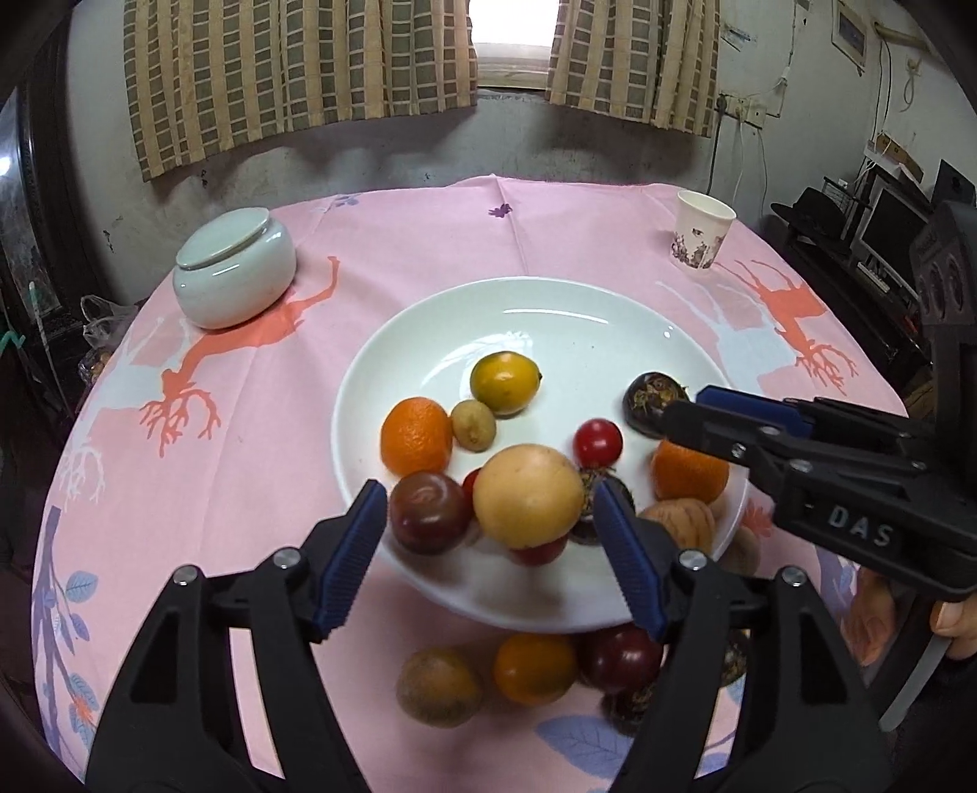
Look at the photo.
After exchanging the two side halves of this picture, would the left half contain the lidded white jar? no
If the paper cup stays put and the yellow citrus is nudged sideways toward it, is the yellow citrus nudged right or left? right
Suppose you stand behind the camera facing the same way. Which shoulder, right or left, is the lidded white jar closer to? left
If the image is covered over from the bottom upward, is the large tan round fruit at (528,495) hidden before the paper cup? yes
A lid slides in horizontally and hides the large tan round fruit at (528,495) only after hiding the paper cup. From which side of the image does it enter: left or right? right
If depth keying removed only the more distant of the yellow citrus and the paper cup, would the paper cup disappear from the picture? yes
